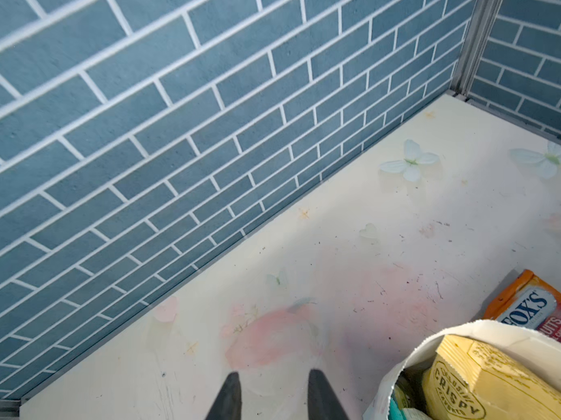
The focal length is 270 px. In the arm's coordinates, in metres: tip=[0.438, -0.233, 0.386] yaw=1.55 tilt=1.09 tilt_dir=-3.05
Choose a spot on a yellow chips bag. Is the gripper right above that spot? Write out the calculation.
Yellow chips bag: pixel (492, 384)
Spot straight below the gripper: (325, 419)
Offset right in the image: about 0.129 m
Offset up in the image: about 0.011 m
Image right, in the arm's axes = (cos(yaw), sin(yaw)) = (cos(1.55), sin(1.55)) = (0.021, 1.000)
Image up, in the arm's axes = (-sin(yaw), cos(yaw)) = (-1.000, 0.021)
Move = offset right * image right + offset up * image up = 0.129 * (0.021, 1.000) + 0.011 * (-1.000, 0.021) = (-0.008, 0.129) m
New position = tip + move = (0.438, -0.233) + (-0.008, 0.129) = (0.430, -0.104) m
Distance to move = sqrt((-0.008)^2 + 0.129^2) = 0.129 m
Lined up (within 0.02 m)? 0.129 >= 0.02, so no
